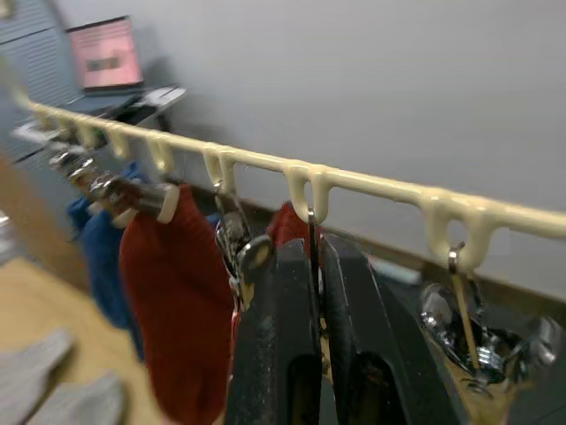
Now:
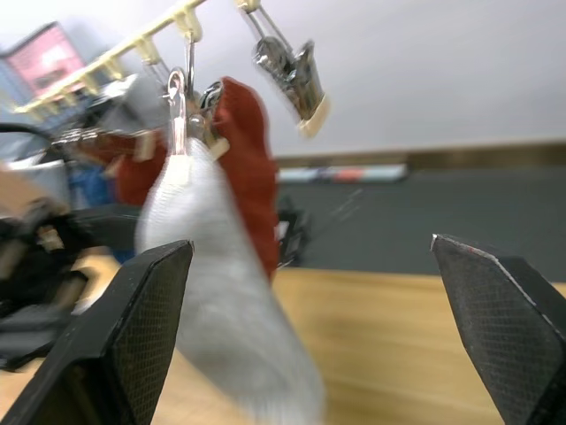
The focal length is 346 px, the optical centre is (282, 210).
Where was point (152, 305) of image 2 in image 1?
on the gripper
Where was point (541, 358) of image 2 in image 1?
on the gripper
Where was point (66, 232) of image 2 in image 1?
out of view
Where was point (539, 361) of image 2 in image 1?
on the gripper
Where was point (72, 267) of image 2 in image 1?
out of view
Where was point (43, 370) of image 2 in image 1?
on the gripper
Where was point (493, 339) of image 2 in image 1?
on the gripper
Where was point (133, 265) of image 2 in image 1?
on the gripper
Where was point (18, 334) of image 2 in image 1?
out of view
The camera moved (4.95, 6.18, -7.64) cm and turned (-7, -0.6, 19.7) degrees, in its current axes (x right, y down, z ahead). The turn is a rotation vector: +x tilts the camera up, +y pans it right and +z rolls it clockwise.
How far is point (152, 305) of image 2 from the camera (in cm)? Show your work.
Same point in image 1: it moves with the camera, so can't triangulate
Depth ≈ 7.3 cm
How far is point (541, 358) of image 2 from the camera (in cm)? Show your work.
Same point in image 1: it moves with the camera, so can't triangulate
Depth ≈ 6.1 cm
